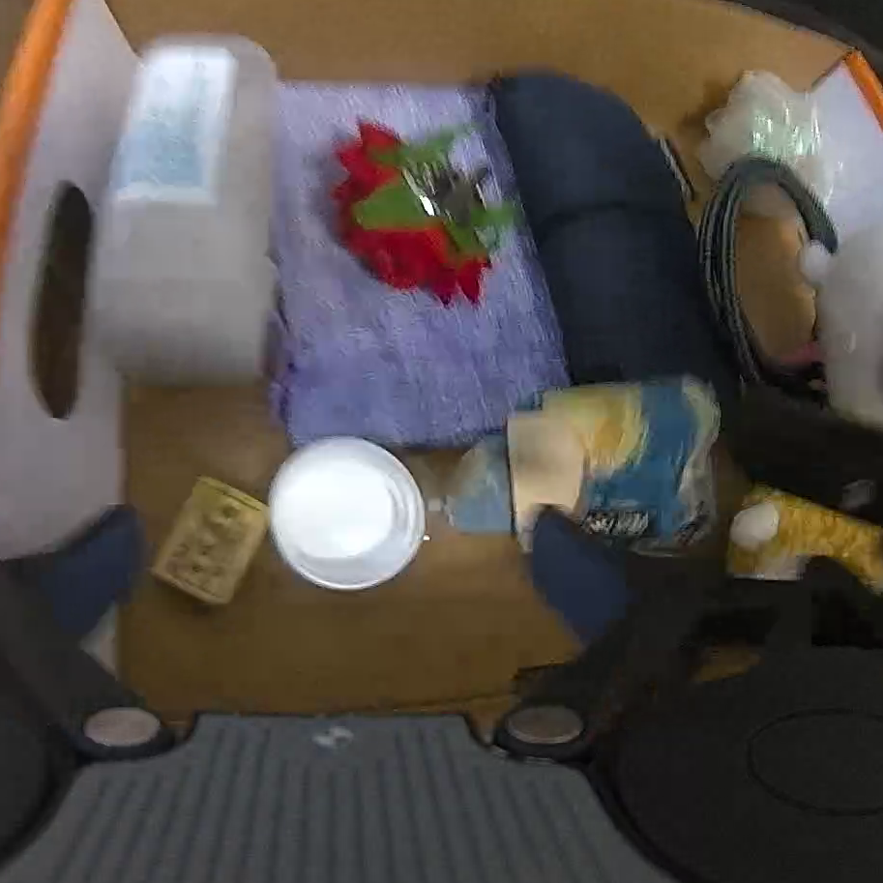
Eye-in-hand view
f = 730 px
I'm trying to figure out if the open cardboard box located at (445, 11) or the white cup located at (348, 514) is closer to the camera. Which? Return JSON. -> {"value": "white cup"}
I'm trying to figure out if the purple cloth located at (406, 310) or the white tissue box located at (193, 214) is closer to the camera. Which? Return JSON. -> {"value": "white tissue box"}
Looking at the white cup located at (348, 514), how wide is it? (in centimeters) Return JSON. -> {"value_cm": 4.3}
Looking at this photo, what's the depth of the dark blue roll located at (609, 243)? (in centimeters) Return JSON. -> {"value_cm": 21.2}
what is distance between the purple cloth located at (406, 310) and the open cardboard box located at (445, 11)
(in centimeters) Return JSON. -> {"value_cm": 11.0}
